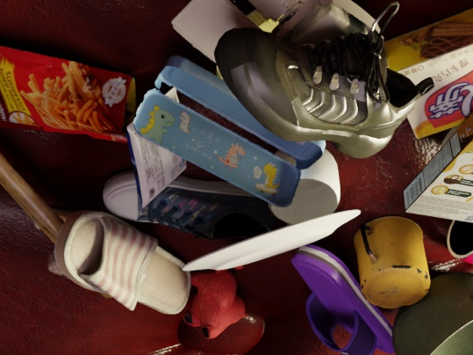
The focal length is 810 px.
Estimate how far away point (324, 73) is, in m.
0.733
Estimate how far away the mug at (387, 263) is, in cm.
113.0
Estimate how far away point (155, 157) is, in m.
0.963
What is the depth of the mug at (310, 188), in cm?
103.8
